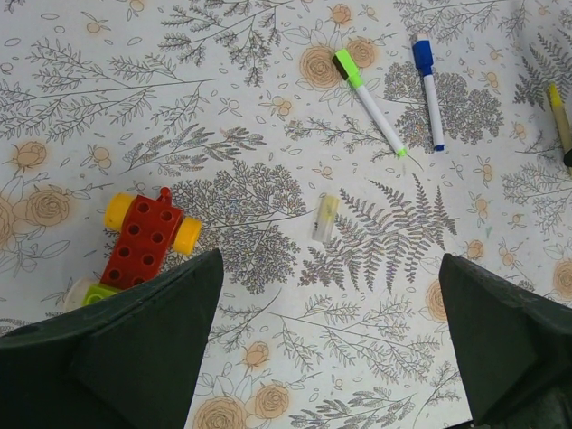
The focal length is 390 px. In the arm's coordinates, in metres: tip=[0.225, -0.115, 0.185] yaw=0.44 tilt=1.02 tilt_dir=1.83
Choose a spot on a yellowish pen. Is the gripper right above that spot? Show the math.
Yellowish pen: pixel (556, 103)
Going straight down, the gripper lands at: (271, 263)
Offset right in the image ≈ 0.294 m
Offset up in the image ≈ 0.169 m
Image right, in the arm's axes = (cos(yaw), sin(yaw)) = (cos(0.44), sin(0.44)) = (0.905, 0.426)
Image up, in the arm's axes = (-sin(yaw), cos(yaw)) = (-0.426, 0.905)
Move = offset right × image right + offset up × image up = 0.294 × (0.905, 0.426) + 0.169 × (-0.426, 0.905) = (0.194, 0.278) m
Target = tip + move = (0.225, -0.115) + (0.194, 0.278) = (0.419, 0.163) m
Distance to move = √(0.194² + 0.278²) = 0.339 m
Lined up (within 0.02 m)? 0.339 ≥ 0.02, so no
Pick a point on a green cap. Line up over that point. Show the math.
Green cap: pixel (346, 65)
Going straight down, the gripper lands at: (271, 263)
Offset right in the image ≈ 0.058 m
Offset up in the image ≈ 0.170 m
Image right, in the arm's axes = (cos(yaw), sin(yaw)) = (cos(0.44), sin(0.44)) = (0.905, 0.426)
Image up, in the arm's axes = (-sin(yaw), cos(yaw)) = (-0.426, 0.905)
Move = offset right × image right + offset up × image up = 0.058 × (0.905, 0.426) + 0.170 × (-0.426, 0.905) = (-0.020, 0.179) m
Target = tip + move = (0.225, -0.115) + (-0.020, 0.179) = (0.205, 0.064) m
Distance to move = √((-0.020)² + 0.179²) = 0.180 m
Lined up to begin with (within 0.02 m)? 0.180 ≥ 0.02, so no
